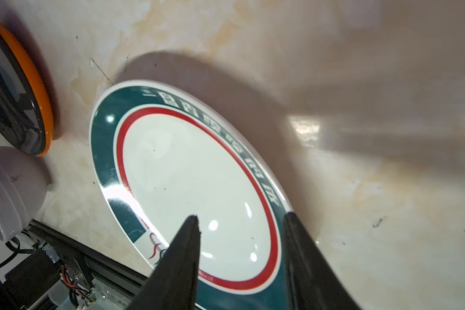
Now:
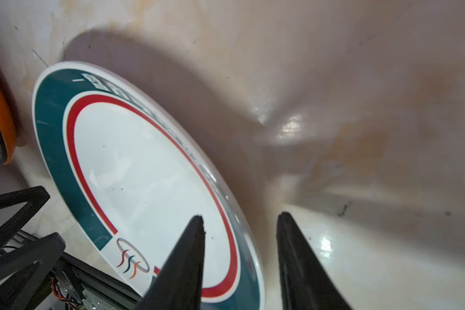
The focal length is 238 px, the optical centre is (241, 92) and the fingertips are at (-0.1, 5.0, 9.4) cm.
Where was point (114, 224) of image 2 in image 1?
[150, 220]
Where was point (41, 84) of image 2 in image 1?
[110, 95]
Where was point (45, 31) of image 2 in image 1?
[110, 44]
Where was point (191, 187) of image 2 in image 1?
[240, 192]
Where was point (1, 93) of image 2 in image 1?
[46, 91]
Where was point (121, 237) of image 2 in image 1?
[155, 232]
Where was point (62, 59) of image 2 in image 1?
[126, 72]
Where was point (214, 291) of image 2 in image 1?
[249, 284]
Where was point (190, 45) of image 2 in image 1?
[259, 78]
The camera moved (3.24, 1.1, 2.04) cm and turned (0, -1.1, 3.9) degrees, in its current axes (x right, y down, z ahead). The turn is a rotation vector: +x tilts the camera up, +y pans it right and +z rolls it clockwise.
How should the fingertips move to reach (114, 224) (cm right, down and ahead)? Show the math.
In image 1: (150, 220)
Lens distortion: small
Without the rotation = (150, 220) rotated by (0, 1.1, -3.9) degrees = (164, 225)
Shift in x = 164 - 114 = 50 px
Pixels from centre = 164 - 241 = -77 px
Depth = (focal length * move right - pixels from centre * move ahead) / shift = (238 * 3.24 - (-77) * 2.04) / 50 = (771.12 - (-157.08)) / 50 = 928.2 / 50 = 18.6 cm
Right of the camera: about -9.9 cm
Down from the camera: about 9.7 cm
Offset = (right, down, depth) - fingertips = (-9.9, 9.7, 18.6) - (-0.1, 5.0, 9.4) = (-9.8, 4.7, 9.2) cm
Between the fingers? no
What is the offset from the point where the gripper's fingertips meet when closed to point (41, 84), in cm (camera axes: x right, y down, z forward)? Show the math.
In image 1: (110, 95)
Lens distortion: small
Without the rotation = (110, 95) rotated by (0, 1.1, -3.9) degrees = (116, 104)
Shift in x = 116 - 41 = 75 px
Pixels from centre = 116 - 241 = -125 px
Depth = (focal length * move right - pixels from centre * move ahead) / shift = (238 * 3.24 - (-125) * 2.04) / 75 = (771.12 - (-255)) / 75 = 1026.12 / 75 = 13.7 cm
Right of the camera = (x - centre x) * depth / focal length = (41 - 241) * 13.7 / 238 = -11.5 cm
Down from the camera = (y - centre y) * depth / focal length = (84 - 92) * 13.7 / 238 = -0.5 cm
Offset = (right, down, depth) - fingertips = (-11.5, -0.5, 13.7) - (-0.1, 5.0, 9.4) = (-11.4, -5.5, 4.3) cm
Between the fingers? no
